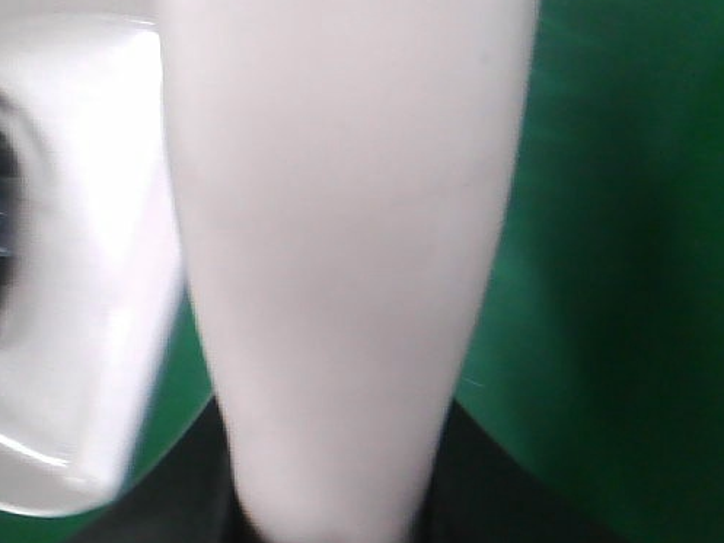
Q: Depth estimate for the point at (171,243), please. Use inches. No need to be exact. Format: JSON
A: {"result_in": 13}
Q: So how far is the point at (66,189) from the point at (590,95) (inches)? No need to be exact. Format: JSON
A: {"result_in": 9}
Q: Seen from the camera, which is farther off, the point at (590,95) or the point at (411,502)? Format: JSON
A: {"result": "point at (590,95)"}
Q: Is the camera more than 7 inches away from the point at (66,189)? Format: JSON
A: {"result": true}
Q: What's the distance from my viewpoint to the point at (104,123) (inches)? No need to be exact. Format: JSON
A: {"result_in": 13}
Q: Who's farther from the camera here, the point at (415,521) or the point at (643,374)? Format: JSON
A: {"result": "point at (643,374)"}
